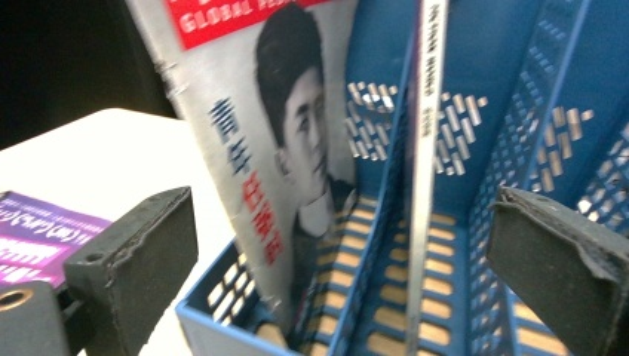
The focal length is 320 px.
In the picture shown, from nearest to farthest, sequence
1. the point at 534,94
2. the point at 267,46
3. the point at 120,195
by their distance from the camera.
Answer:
the point at 267,46 → the point at 534,94 → the point at 120,195

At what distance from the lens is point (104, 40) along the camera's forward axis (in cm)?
144.4

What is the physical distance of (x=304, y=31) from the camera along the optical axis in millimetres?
224

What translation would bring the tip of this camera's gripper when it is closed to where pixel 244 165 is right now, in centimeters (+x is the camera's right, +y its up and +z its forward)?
(-4.3, 1.3, 4.9)

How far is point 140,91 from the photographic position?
1508mm

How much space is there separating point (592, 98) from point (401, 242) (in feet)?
0.655

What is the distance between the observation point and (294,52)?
0.215 m

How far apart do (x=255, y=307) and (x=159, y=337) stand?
0.246 feet

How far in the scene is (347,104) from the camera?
1.120 ft

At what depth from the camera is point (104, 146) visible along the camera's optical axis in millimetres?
493

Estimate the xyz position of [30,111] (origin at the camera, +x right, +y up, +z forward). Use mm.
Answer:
(-1223, 285, 1383)

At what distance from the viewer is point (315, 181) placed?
257 millimetres

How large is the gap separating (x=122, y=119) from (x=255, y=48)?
0.511m

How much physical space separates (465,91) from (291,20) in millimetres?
178

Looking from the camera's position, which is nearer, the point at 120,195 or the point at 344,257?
the point at 344,257

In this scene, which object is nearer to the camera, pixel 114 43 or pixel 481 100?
pixel 481 100

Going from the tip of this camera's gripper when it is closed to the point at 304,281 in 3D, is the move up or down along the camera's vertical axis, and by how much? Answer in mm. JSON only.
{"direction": "down", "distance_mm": 68}

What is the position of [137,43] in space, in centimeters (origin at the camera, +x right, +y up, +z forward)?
(-77.1, 58.7, 140.1)

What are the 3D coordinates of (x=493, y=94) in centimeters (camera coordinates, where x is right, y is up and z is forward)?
(16.1, 7.5, 28.6)

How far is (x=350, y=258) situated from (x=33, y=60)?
1.646 meters

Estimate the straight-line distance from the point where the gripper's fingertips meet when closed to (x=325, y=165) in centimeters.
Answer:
16.7

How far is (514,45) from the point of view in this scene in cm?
26.1

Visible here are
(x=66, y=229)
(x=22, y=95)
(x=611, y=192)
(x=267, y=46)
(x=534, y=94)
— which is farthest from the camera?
(x=22, y=95)

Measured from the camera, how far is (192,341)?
182 mm

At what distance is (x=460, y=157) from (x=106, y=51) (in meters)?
1.677

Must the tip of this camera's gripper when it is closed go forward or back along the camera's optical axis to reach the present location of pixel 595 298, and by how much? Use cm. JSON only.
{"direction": "back", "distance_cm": 5.6}

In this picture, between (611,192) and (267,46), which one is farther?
(611,192)
